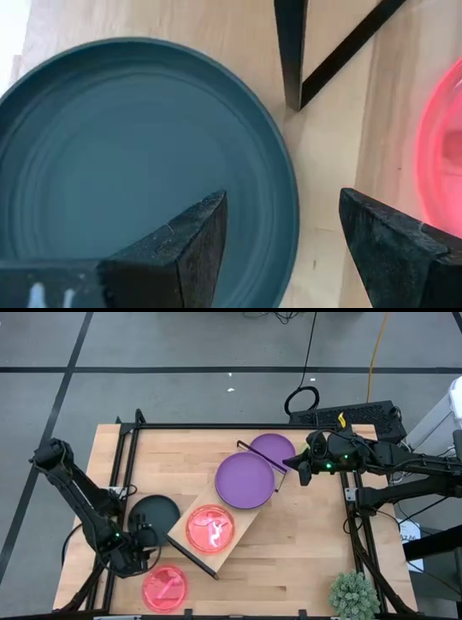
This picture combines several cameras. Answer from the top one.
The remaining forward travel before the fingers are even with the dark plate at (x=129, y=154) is 6.8 cm.
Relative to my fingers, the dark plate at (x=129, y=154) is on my left.
